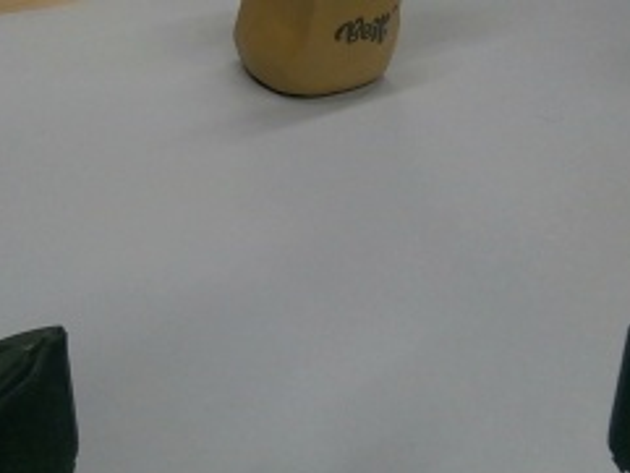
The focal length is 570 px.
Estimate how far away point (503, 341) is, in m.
0.184
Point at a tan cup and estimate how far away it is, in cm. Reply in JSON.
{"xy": [315, 45], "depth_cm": 26.7}
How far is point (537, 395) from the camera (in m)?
0.169
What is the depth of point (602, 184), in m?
0.257
